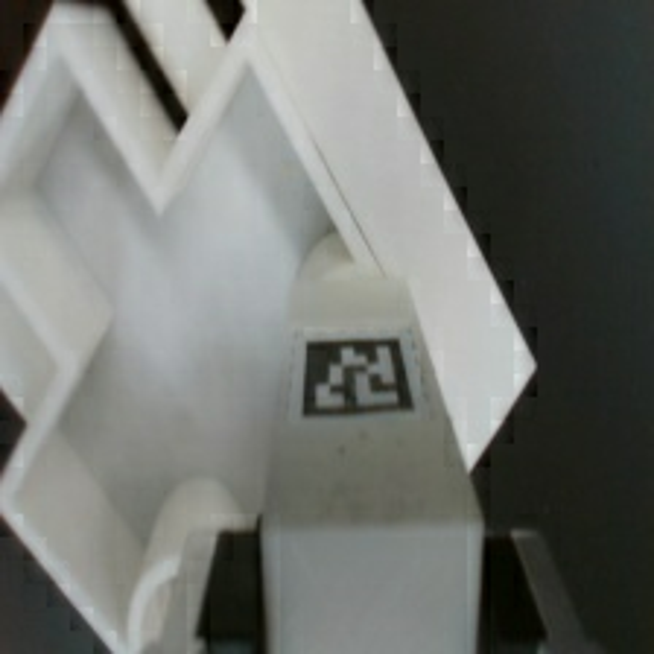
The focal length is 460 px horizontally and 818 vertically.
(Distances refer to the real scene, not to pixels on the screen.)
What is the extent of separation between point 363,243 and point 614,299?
0.096m

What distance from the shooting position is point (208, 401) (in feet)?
0.509

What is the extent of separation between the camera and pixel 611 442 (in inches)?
6.59

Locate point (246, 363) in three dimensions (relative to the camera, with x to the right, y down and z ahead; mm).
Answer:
(-28, 8, 153)

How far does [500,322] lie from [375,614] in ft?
0.250

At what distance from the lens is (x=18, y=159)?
12.1 centimetres

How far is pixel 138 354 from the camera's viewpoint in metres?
0.151

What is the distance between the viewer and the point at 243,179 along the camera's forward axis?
142 mm

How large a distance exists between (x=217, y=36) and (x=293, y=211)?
0.121 feet

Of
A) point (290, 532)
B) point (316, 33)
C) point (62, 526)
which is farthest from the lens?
point (62, 526)

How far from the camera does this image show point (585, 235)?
15.3 centimetres

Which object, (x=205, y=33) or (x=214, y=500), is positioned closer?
(x=205, y=33)

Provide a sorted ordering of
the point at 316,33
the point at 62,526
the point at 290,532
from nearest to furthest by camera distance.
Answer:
the point at 290,532 < the point at 316,33 < the point at 62,526

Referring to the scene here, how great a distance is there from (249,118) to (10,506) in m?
0.092

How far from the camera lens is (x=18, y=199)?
13.2 cm

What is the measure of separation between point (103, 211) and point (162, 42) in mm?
39

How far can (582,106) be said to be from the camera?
0.145 metres

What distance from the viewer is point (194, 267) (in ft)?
0.481

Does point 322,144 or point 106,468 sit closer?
point 322,144

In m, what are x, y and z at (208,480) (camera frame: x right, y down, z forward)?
(-0.043, 0.031, 0.160)

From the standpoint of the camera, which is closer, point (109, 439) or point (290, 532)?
point (290, 532)

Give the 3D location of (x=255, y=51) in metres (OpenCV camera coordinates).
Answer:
(-0.018, -0.037, 0.111)

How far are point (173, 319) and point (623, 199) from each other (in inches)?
5.84
